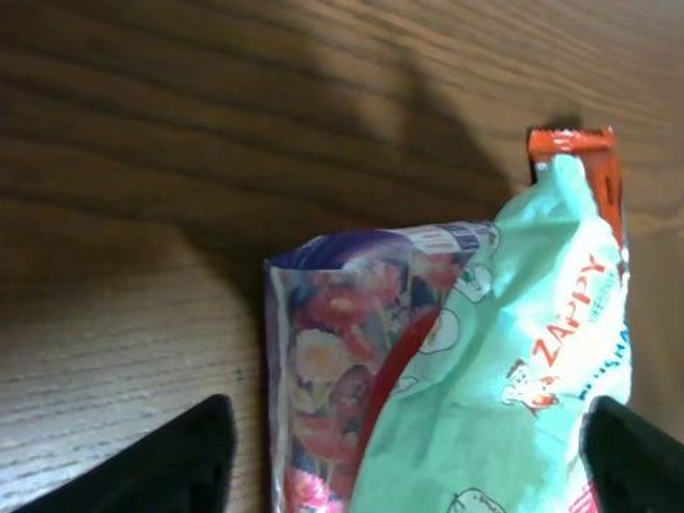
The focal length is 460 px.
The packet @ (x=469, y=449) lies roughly 0.6 inches from the fingertips.
